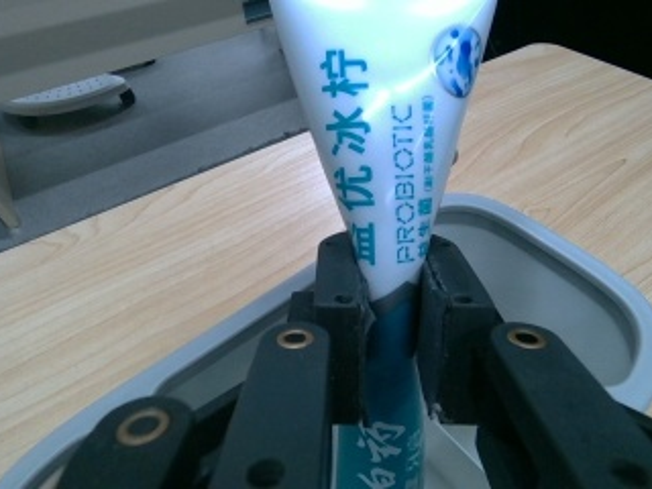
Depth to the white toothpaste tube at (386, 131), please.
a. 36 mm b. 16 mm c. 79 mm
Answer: c
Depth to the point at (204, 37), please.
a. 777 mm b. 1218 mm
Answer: b
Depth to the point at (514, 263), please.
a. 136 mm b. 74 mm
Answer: a
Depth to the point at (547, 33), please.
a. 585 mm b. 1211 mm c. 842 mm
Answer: b
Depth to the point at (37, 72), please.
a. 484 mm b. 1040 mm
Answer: b
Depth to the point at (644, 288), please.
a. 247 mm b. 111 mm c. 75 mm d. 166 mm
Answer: a
